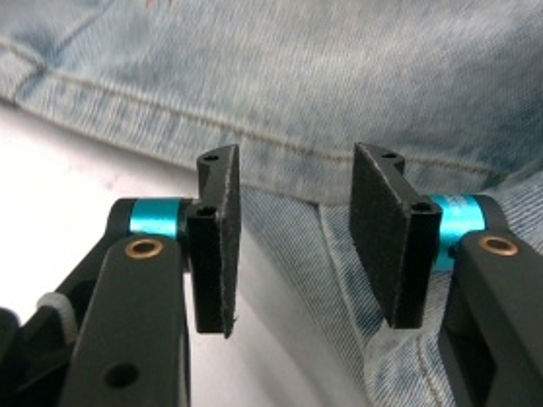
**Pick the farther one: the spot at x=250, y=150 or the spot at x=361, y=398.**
My answer is the spot at x=250, y=150.

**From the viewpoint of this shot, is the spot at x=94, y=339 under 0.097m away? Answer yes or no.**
yes

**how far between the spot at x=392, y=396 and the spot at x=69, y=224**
Best guess: 0.130m.

